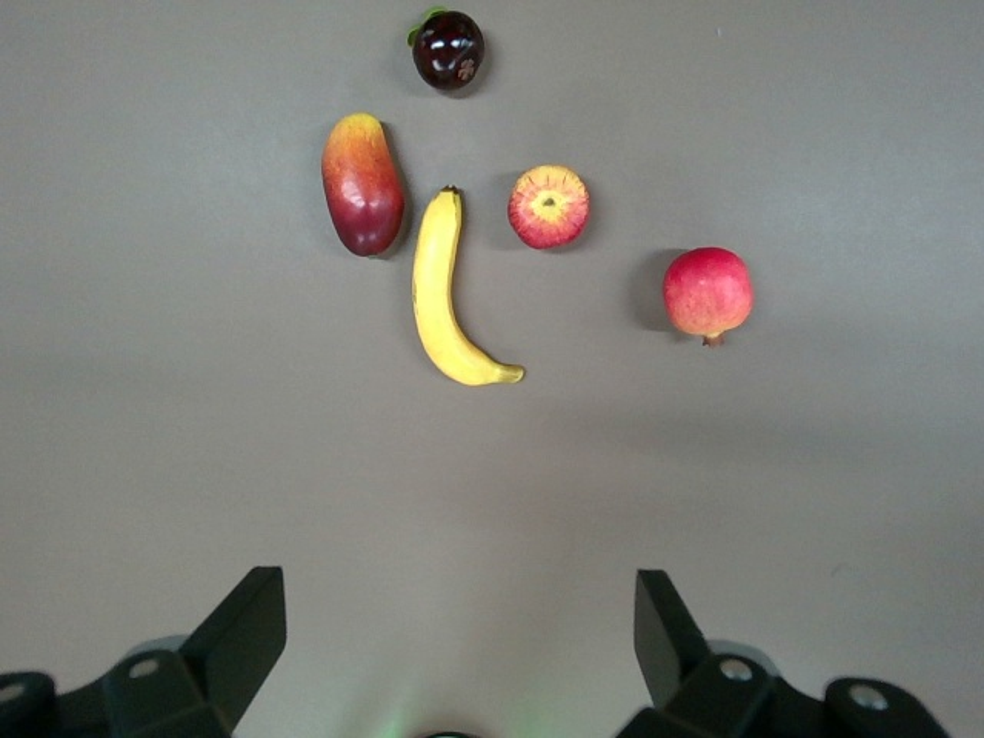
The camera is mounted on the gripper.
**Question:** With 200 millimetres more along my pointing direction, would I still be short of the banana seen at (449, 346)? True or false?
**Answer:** true

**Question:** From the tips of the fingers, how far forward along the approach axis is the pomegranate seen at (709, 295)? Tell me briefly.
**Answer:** About 342 millimetres, forward only.

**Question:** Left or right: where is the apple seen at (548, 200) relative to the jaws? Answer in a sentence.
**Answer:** The answer is right.

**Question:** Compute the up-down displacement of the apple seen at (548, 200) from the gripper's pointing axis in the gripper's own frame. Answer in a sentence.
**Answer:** Move 178 millimetres up.

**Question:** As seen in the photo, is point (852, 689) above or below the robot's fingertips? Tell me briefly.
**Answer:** In the photo, point (852, 689) is below the robot's fingertips.

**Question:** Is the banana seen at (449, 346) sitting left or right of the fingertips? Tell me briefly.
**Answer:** Confirmed: left.

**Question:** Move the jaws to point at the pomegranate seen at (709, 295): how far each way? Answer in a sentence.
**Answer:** I'd say 187 millimetres to the right and 99 millimetres up.

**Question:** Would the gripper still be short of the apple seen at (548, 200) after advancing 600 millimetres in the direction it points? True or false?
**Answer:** false

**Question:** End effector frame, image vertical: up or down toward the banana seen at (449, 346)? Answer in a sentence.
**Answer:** Shift up.

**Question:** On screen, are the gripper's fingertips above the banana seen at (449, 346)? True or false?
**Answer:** False.

